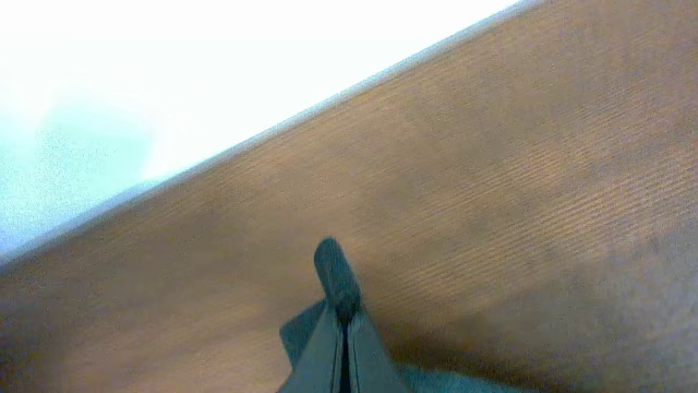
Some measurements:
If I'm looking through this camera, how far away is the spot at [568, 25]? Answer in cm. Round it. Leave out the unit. 20
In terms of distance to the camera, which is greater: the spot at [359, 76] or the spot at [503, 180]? spot at [359, 76]
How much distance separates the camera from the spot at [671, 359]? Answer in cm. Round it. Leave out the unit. 16
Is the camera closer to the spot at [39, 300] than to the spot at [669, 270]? no
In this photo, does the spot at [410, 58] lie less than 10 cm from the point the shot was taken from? no
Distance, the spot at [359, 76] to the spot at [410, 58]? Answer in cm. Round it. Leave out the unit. 3
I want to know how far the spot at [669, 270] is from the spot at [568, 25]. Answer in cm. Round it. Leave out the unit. 14
